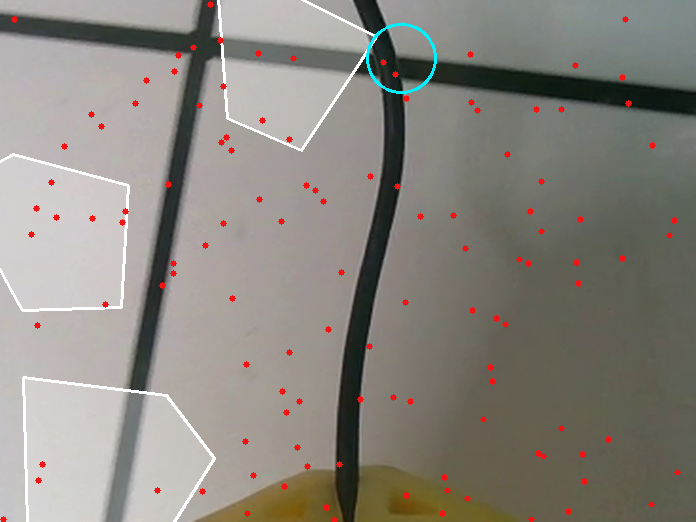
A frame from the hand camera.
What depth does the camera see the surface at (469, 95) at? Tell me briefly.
Approximately 4.5 inches.

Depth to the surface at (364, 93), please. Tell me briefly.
The surface at (364, 93) sits about 4.7 inches away.

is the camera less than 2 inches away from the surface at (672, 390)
no

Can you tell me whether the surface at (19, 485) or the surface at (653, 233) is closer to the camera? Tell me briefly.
The surface at (653, 233) is the nearer one.

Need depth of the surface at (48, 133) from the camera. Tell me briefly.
5.2 inches, roughly.

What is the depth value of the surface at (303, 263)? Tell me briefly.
4.7 inches, roughly.

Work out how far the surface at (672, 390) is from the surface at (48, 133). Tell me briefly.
Around 4.4 inches, point to point.

